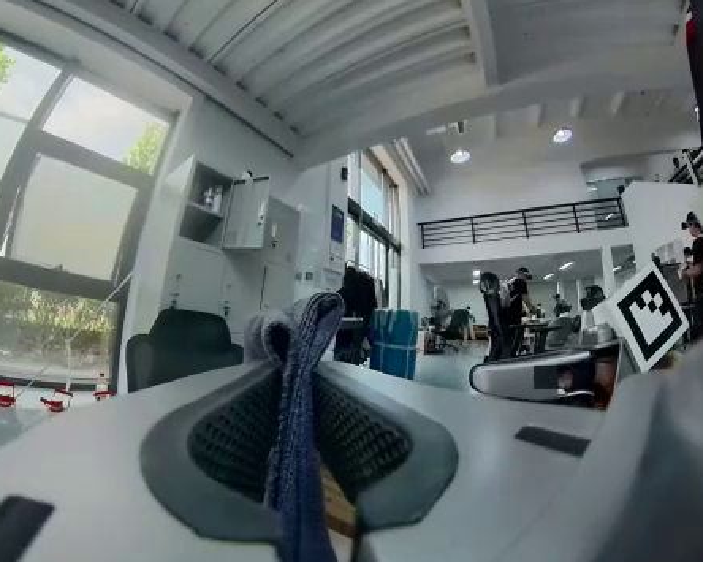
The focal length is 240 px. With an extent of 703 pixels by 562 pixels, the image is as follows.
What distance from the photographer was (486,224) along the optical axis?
6.881m

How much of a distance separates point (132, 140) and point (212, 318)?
1.579 meters

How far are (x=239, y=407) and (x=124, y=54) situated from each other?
2.173m

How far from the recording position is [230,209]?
1.194m

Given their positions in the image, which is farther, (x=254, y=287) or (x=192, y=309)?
(x=254, y=287)

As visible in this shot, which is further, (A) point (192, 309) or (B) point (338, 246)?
(B) point (338, 246)

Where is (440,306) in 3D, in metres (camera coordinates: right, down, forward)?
(2.348, 0.684, 6.447)

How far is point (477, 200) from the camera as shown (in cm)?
676.5

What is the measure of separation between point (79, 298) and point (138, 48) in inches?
71.22

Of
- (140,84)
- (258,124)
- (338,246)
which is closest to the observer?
(140,84)

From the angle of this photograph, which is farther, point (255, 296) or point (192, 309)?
point (255, 296)

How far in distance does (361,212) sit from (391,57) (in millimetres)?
3081

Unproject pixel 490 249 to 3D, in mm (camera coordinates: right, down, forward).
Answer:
(4039, -810, 6809)

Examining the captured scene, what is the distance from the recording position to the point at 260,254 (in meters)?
1.413

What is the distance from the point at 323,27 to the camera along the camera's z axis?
113.4cm

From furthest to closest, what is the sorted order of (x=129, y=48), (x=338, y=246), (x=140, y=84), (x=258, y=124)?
(x=338, y=246)
(x=258, y=124)
(x=140, y=84)
(x=129, y=48)

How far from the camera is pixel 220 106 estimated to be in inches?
59.55

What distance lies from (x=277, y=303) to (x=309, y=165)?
1713 millimetres

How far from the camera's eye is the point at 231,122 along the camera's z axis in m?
1.639

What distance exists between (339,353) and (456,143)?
251.12 inches

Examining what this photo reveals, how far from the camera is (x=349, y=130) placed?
6.721 ft

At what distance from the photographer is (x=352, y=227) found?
4.195m

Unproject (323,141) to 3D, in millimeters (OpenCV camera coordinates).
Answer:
(-233, -1418, 2202)
